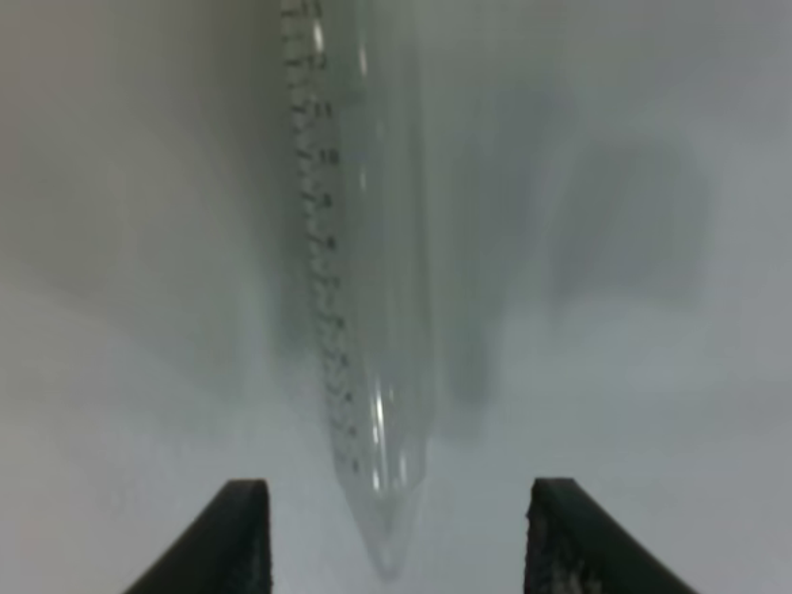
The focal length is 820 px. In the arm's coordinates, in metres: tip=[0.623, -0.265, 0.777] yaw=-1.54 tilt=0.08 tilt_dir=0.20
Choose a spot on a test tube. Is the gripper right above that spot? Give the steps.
Test tube: pixel (368, 300)
Going straight down, the gripper lands at: (380, 428)
Error right in the picture ≈ -0.003 m
Error up in the picture ≈ 0.025 m
Picture right, in the arm's axes = (cos(yaw), sin(yaw)) = (cos(-1.54), sin(-1.54)) = (0.031, -1.000)
Picture up, in the arm's axes = (-sin(yaw), cos(yaw)) = (1.000, 0.031)
Move = error right × picture right + error up × picture up = -0.003 × (0.031, -1.000) + 0.025 × (1.000, 0.031) = (0.025, 0.004) m
New position = tip + move = (0.623, -0.265) + (0.025, 0.004) = (0.648, -0.261) m
Distance to move = √(0.025² + 0.004²) = 0.025 m
Lined up (within 0.02 m)? 0.025 ≥ 0.02, so no
